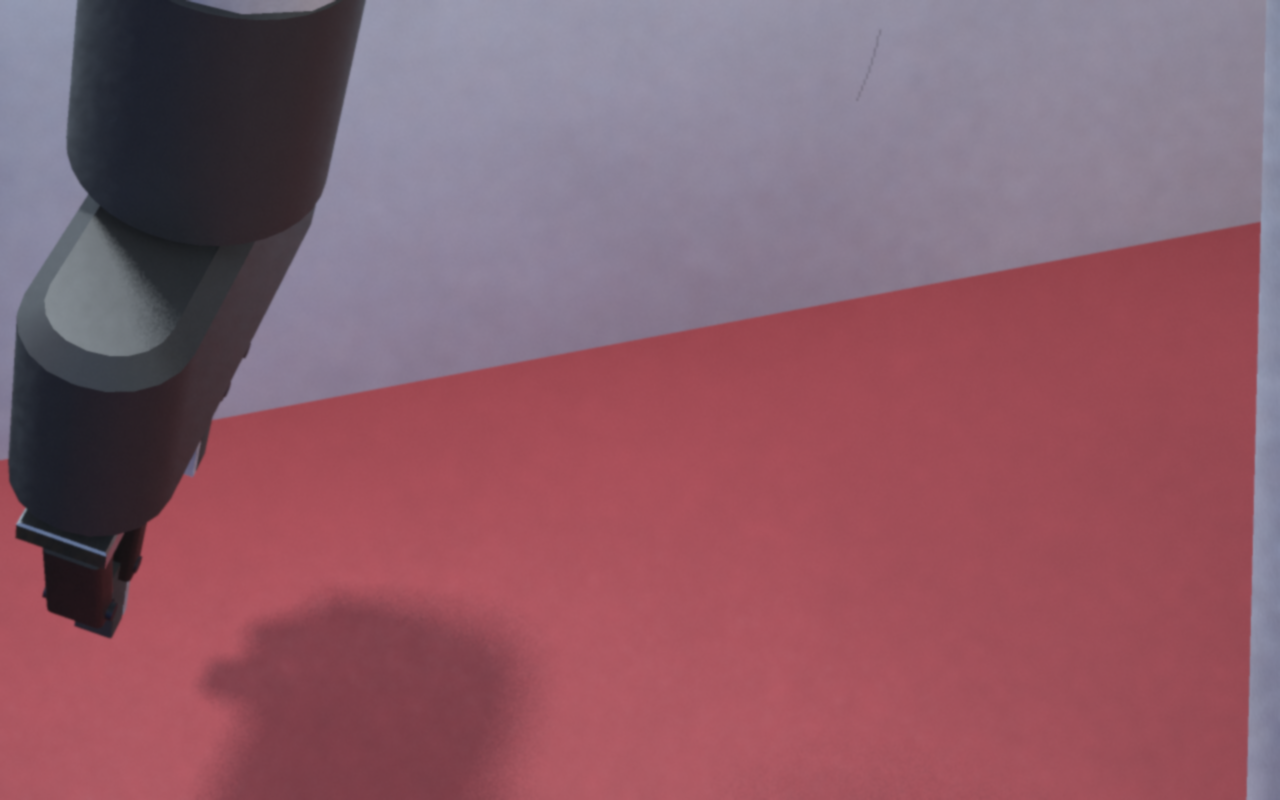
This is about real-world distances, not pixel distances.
The spot at pixel (254, 360) and the spot at pixel (206, 454) are 1.4 inches apart.
The spot at pixel (841, 476) and the spot at pixel (171, 138) are 12.7 inches apart.
The spot at pixel (935, 11) and the spot at pixel (501, 479) are 8.3 inches apart.
From the viewpoint of this photo, the spot at pixel (501, 479) is 25.8 inches away.
Looking through the camera, the spot at pixel (254, 360) is about 26.3 inches away.
Comparing how far the spot at pixel (935, 11) and the spot at pixel (157, 417) are from the camera, the nearer is the spot at pixel (157, 417).
